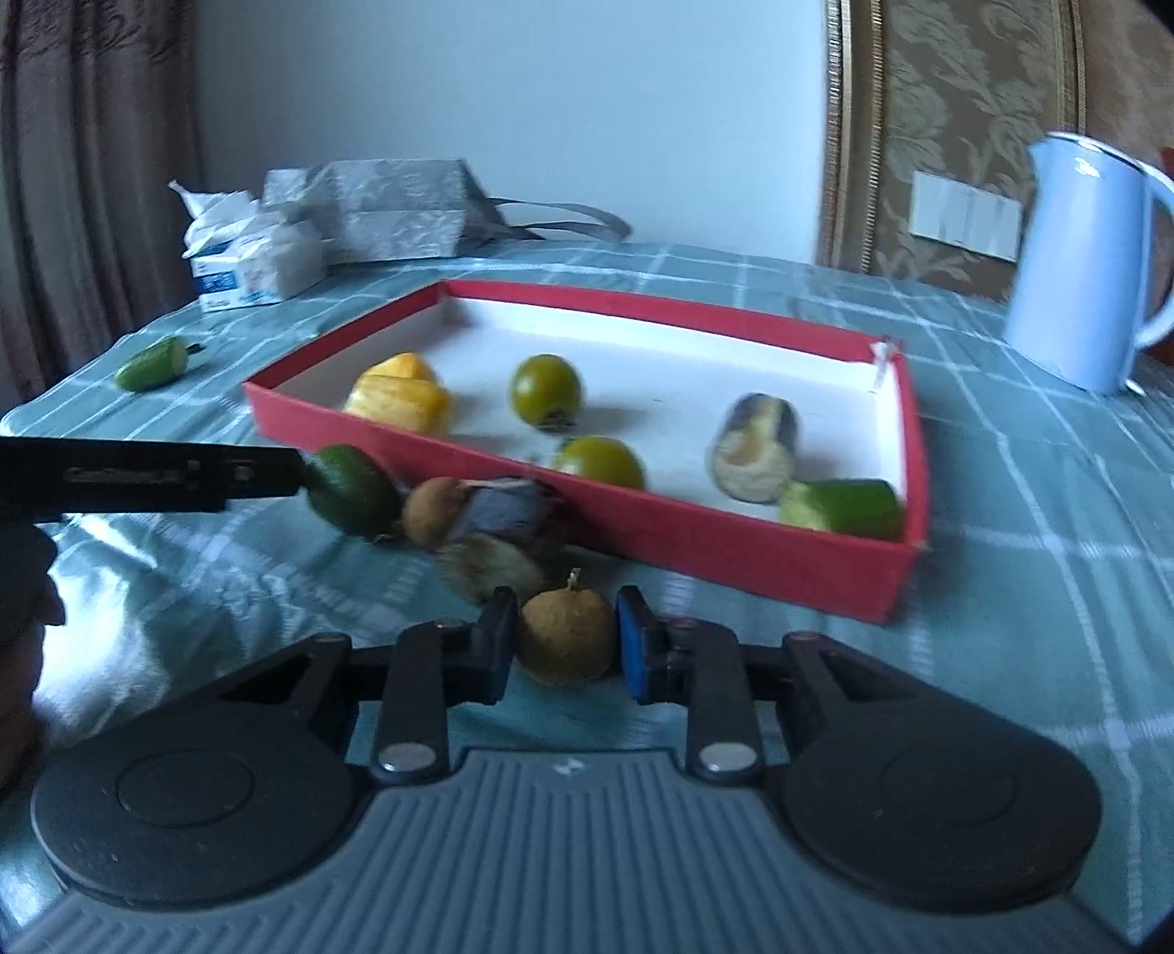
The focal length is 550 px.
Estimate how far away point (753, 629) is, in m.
0.165
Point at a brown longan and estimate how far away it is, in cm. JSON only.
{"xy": [567, 636], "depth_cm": 12.6}
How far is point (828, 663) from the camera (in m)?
0.079
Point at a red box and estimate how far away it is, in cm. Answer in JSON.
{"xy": [733, 542], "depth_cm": 16.5}
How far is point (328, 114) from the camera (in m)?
0.790
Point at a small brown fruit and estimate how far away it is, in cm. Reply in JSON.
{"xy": [432, 509], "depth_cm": 18.9}
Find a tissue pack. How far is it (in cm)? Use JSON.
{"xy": [252, 261], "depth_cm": 47.6}
